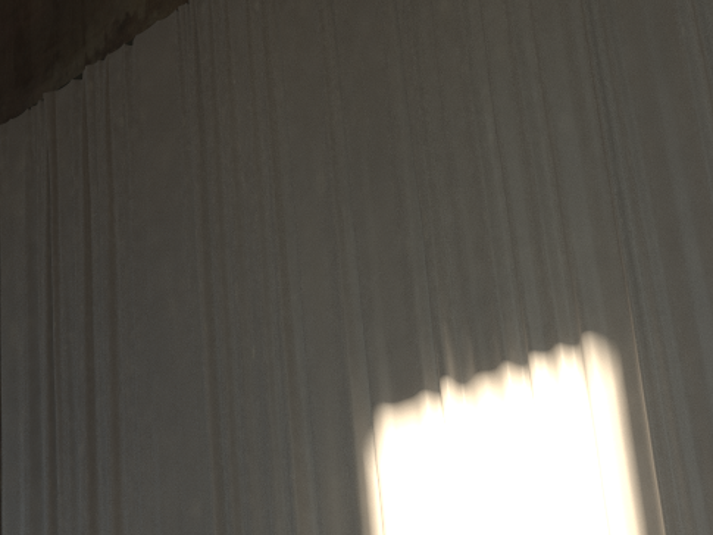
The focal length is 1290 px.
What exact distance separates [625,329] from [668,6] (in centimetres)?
207

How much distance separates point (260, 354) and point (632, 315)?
3033 mm

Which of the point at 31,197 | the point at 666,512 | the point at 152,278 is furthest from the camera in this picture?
the point at 31,197

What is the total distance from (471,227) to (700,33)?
1825mm

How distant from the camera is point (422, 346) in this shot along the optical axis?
9.10m

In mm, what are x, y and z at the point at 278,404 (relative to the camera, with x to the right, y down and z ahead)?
(-581, 1018, 9758)

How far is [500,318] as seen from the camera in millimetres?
8770

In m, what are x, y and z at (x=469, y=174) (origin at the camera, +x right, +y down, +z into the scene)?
(0.77, -0.61, 9.36)

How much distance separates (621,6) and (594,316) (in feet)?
6.79

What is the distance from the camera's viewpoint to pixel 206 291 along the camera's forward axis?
1055cm

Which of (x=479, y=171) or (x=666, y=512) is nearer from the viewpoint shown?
(x=666, y=512)

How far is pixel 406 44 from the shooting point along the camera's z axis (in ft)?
33.0

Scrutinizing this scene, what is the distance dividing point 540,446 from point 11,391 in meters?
5.58

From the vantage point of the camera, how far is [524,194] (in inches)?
356

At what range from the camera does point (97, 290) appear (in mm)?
11486

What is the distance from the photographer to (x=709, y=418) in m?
7.68

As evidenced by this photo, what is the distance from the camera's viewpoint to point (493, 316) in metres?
8.82

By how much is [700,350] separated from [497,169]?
83.0 inches

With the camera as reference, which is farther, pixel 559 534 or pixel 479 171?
pixel 479 171

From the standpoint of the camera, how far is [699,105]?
332 inches

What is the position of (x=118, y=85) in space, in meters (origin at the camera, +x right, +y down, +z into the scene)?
(-2.15, -1.60, 12.10)

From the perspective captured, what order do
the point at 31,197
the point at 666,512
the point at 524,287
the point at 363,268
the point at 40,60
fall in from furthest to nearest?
the point at 40,60
the point at 31,197
the point at 363,268
the point at 524,287
the point at 666,512

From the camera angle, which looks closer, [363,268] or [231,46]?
[363,268]
